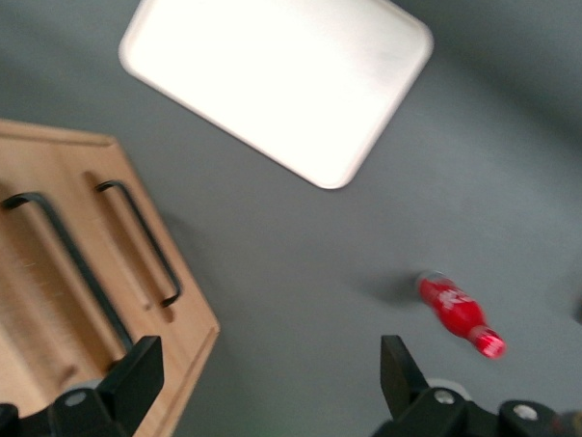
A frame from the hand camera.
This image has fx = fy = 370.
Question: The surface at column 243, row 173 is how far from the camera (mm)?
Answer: 566 millimetres

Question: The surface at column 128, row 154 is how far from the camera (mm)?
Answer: 563 millimetres

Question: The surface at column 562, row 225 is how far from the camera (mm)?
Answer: 571 millimetres

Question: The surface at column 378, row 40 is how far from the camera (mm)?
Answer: 530 millimetres

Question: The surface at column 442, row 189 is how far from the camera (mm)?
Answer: 565 millimetres

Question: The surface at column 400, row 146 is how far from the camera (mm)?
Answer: 556 millimetres

